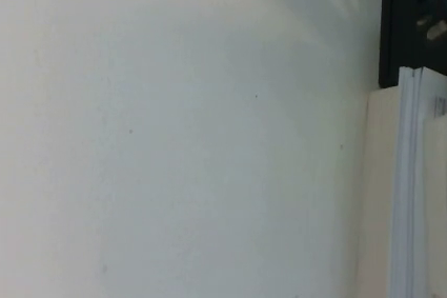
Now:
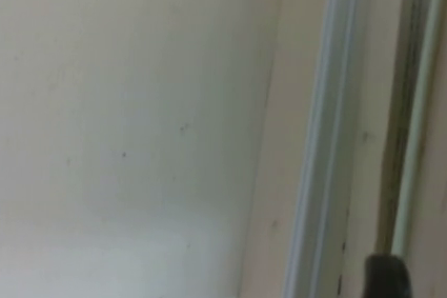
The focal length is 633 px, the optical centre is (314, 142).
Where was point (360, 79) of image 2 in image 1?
[424, 253]
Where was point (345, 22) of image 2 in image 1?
[408, 211]
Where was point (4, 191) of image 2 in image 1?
out of view
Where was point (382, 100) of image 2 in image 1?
[443, 268]
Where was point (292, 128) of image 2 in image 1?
[378, 297]
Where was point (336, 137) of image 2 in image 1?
out of view
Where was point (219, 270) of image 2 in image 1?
out of view
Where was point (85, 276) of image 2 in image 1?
out of view
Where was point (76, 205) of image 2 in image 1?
out of view
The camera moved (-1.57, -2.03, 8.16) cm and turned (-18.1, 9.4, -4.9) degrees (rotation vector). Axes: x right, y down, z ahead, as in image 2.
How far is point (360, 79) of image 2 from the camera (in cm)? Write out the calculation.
In image 1: (424, 253)
Lens distortion: small
With the camera's turn undone = (424, 253) rotated by (18.1, -9.4, 4.9) degrees = (317, 55)
Shift in x = 317 - 360 = -43 px
Pixels from centre = 317 - 314 = 3 px
Depth = (focal length * move right - pixels from centre * move ahead) / shift = (633 * (-1.57) - 3 * 8.16) / (-43) = (-993.81 - 24.48) / (-43) = -1018.29 / (-43) = 23.7 cm
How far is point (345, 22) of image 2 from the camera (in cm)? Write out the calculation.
In image 1: (408, 211)
Lens distortion: small
With the camera's turn undone = (408, 211) rotated by (18.1, -9.4, 4.9) degrees = (306, 12)
Shift in x = 306 - 345 = -39 px
Pixels from centre = 306 - 314 = -8 px
Depth = (focal length * move right - pixels from centre * move ahead) / shift = (633 * (-1.57) - (-8) * 8.16) / (-39) = (-993.81 - (-65.28)) / (-39) = -928.53 / (-39) = 23.8 cm
